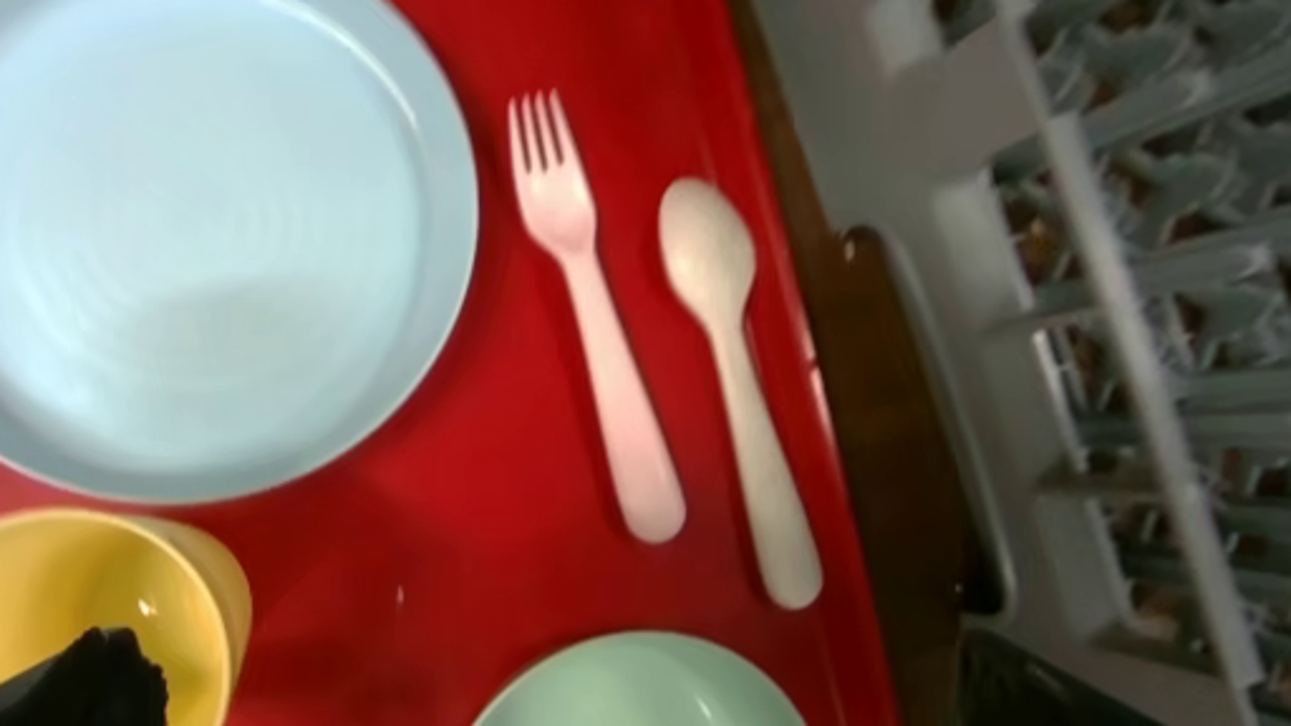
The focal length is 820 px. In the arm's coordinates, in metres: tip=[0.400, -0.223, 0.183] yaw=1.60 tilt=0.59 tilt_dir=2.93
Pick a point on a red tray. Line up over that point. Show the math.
Red tray: pixel (442, 558)
Spot straight below the gripper: (460, 545)
Gap right in the image ≈ -0.006 m
Gap up in the image ≈ -0.005 m
Image right, in the arm's axes = (cos(yaw), sin(yaw)) = (cos(1.60), sin(1.60)) = (-0.029, 1.000)
Image up, in the arm's axes = (-sin(yaw), cos(yaw)) = (-1.000, -0.029)
Move = gap right × image right + gap up × image up = -0.006 × (-0.029, 1.000) + (-0.005) × (-1.000, -0.029) = (0.005, -0.006) m
Target = tip + move = (0.400, -0.223) + (0.005, -0.006) = (0.405, -0.229) m
Distance to move = √(0.005² + (-0.006)²) = 0.008 m
Lined up before the move (within 0.02 m)? 0.008 < 0.02, so yes
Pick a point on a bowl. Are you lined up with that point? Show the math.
Bowl: pixel (44, 573)
Spot straight below the gripper: (460, 545)
Gap right in the image ≈ -0.113 m
Gap up in the image ≈ -0.005 m
Image right, in the arm's axes = (cos(yaw), sin(yaw)) = (cos(1.60), sin(1.60)) = (-0.029, 1.000)
Image up, in the arm's axes = (-sin(yaw), cos(yaw)) = (-1.000, -0.029)
Move = gap right × image right + gap up × image up = -0.113 × (-0.029, 1.000) + (-0.005) × (-1.000, -0.029) = (0.008, -0.113) m
Target = tip + move = (0.400, -0.223) + (0.008, -0.113) = (0.408, -0.336) m
Distance to move = √(0.008² + (-0.113)²) = 0.113 m
Lined up (within 0.02 m)? 0.113 ≥ 0.02, so no
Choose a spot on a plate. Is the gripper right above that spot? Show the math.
Plate: pixel (157, 195)
Spot straight below the gripper: (460, 545)
Gap right in the image ≈ -0.103 m
Gap up in the image ≈ 0.113 m
Image right, in the arm's axes = (cos(yaw), sin(yaw)) = (cos(1.60), sin(1.60)) = (-0.029, 1.000)
Image up, in the arm's axes = (-sin(yaw), cos(yaw)) = (-1.000, -0.029)
Move = gap right × image right + gap up × image up = -0.103 × (-0.029, 1.000) + 0.113 × (-1.000, -0.029) = (-0.110, -0.106) m
Target = tip + move = (0.400, -0.223) + (-0.110, -0.106) = (0.290, -0.329) m
Distance to move = √((-0.110)² + (-0.106)²) = 0.153 m
Lined up (within 0.02 m)? 0.153 ≥ 0.02, so no
